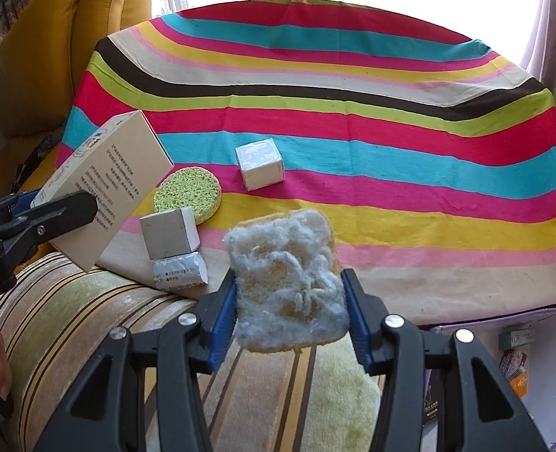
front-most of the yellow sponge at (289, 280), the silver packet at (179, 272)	the yellow sponge
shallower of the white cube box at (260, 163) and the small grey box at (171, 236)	the small grey box
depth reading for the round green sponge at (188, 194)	251 millimetres
